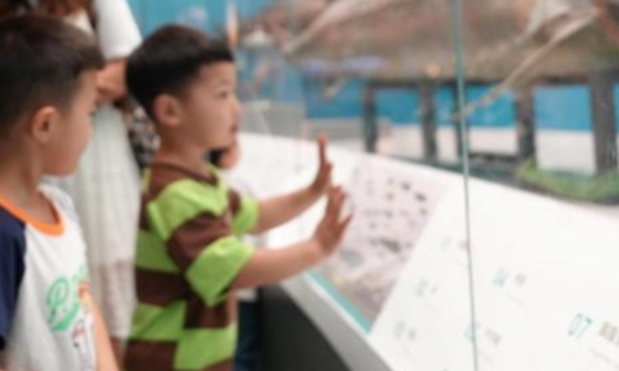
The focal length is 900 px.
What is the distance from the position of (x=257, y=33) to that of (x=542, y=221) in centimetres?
223

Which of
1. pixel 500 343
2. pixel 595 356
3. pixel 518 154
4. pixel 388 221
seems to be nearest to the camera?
pixel 595 356

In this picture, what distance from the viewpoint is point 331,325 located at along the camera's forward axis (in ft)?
7.12

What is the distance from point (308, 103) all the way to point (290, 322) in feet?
3.35

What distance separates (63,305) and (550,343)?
69 centimetres

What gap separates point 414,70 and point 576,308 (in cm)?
124

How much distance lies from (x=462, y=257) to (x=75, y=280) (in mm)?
777

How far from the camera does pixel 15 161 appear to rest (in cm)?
135

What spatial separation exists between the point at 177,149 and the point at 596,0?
773 millimetres

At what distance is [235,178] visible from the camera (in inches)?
136

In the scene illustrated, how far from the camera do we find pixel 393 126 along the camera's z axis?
102 inches

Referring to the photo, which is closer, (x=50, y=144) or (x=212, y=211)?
(x=50, y=144)

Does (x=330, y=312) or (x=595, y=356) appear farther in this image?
(x=330, y=312)

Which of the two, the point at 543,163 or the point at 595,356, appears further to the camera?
the point at 543,163

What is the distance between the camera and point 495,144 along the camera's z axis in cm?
189

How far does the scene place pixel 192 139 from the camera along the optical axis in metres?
1.72

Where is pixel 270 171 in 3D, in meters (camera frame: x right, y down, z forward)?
(-0.15, -0.05, 3.31)

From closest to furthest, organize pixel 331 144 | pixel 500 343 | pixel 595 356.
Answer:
pixel 595 356, pixel 500 343, pixel 331 144

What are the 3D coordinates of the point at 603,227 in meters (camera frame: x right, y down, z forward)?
(0.41, 0.06, 1.37)

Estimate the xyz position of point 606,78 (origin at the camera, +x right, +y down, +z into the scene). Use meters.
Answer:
(0.43, -0.16, 1.39)

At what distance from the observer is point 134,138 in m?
2.07

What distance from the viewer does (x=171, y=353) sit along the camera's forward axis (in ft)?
5.38

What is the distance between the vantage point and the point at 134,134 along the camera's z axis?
81.5 inches
